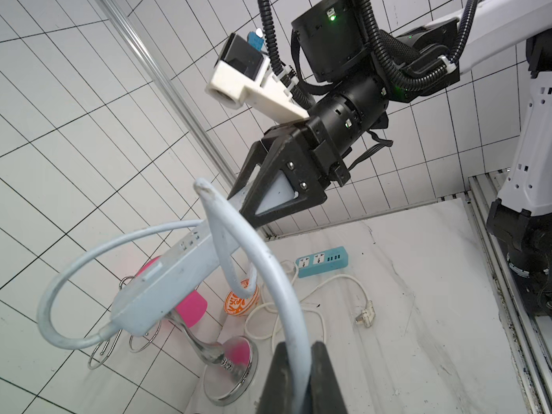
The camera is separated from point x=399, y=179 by 755 millimeters.
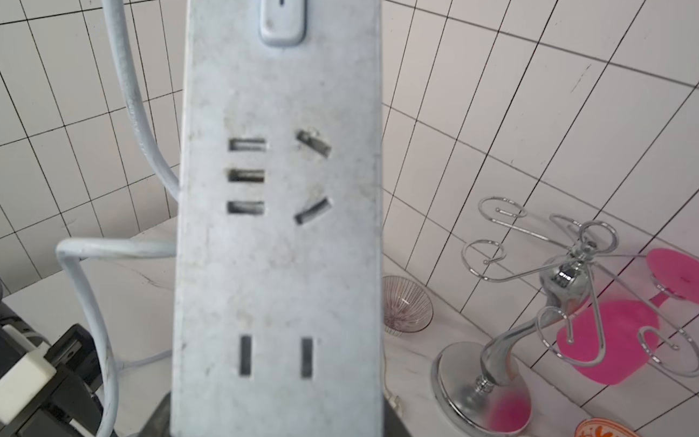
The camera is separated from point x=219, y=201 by 71 millimeters.
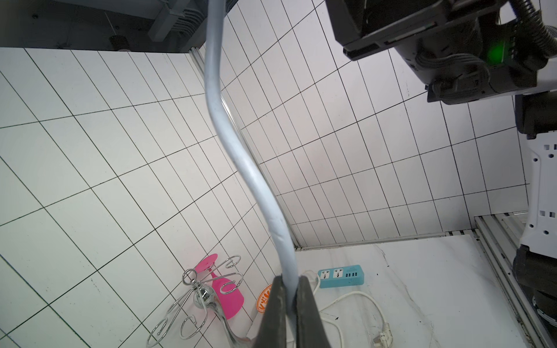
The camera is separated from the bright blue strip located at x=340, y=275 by 633 millimeters.
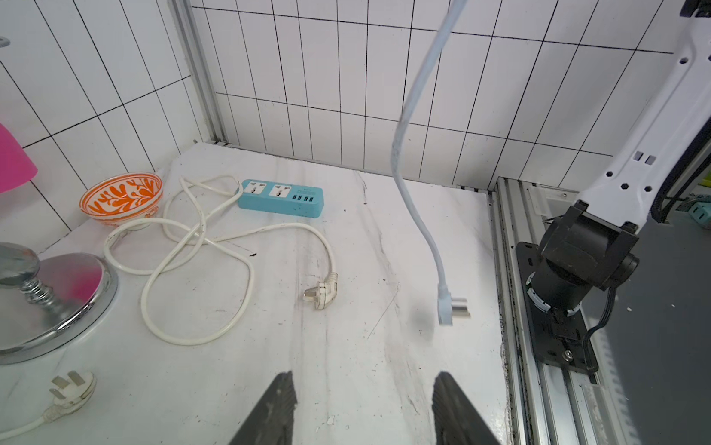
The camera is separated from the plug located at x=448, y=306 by 370 millimeters.
